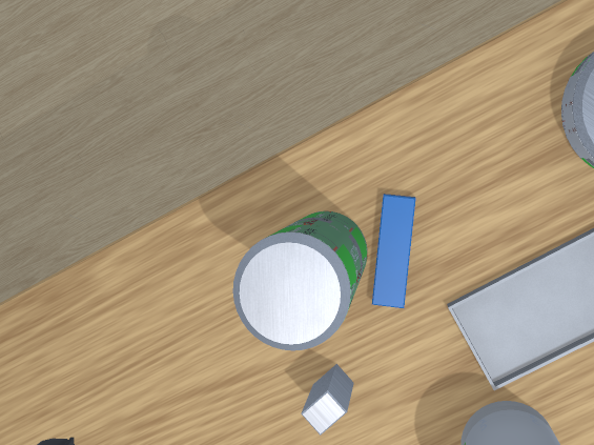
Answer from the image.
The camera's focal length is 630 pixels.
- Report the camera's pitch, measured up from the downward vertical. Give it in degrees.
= 11
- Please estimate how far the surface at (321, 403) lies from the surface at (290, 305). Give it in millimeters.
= 113
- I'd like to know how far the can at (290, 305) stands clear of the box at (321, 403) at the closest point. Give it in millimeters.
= 47
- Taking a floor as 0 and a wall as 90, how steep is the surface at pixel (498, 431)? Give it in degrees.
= 90
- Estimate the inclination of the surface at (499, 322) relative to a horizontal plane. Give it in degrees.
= 0
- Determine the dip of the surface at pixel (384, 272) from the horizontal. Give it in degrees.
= 0
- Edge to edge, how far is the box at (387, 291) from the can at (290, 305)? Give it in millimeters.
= 6
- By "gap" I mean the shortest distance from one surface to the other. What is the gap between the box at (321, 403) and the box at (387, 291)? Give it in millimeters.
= 48
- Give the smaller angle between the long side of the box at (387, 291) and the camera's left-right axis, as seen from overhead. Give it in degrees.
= 85
